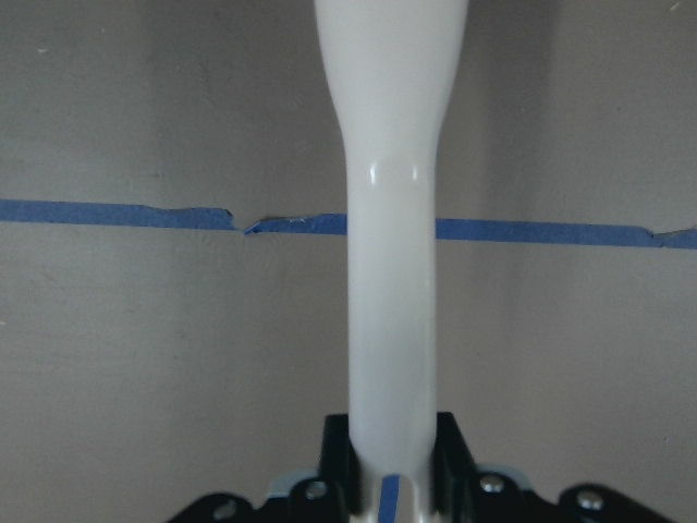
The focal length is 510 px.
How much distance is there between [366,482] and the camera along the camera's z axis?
0.134m

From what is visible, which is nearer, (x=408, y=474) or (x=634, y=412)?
(x=408, y=474)

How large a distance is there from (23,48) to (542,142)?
0.699ft

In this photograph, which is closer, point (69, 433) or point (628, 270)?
point (628, 270)

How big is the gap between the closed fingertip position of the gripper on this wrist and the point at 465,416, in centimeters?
11.8

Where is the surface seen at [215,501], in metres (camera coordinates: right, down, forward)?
(-0.028, 0.050, 0.105)

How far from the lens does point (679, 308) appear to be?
0.244 metres

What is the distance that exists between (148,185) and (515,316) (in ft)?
0.587

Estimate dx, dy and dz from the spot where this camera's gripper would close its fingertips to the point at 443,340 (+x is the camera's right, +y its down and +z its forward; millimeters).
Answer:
(34, -20, 88)

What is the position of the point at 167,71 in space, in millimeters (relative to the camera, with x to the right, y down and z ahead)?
(-73, -76, 201)

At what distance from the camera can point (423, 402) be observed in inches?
5.23

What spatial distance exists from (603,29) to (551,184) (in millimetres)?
63

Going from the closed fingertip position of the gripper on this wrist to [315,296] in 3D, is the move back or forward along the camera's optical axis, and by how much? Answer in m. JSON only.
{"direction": "forward", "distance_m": 0.078}

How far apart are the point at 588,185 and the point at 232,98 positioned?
0.513ft

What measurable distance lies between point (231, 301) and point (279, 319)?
0.024 m

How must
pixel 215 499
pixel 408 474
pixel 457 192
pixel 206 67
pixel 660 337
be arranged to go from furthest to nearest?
pixel 660 337 > pixel 457 192 > pixel 206 67 > pixel 408 474 > pixel 215 499

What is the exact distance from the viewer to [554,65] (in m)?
0.202

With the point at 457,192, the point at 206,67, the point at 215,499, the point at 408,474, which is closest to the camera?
the point at 215,499

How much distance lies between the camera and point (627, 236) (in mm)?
230

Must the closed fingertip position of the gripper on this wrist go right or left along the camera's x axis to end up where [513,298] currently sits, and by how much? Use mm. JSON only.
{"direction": "right", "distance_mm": 66}

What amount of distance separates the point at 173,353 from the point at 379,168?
0.554 ft

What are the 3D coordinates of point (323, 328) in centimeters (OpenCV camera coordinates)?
(-1.3, 3.2, 24.5)

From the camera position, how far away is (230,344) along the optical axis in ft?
0.813

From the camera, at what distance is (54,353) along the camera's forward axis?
0.814 ft

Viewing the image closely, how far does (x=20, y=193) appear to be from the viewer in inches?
8.60

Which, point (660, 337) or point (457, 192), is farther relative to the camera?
point (660, 337)

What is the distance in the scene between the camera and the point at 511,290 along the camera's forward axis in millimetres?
239
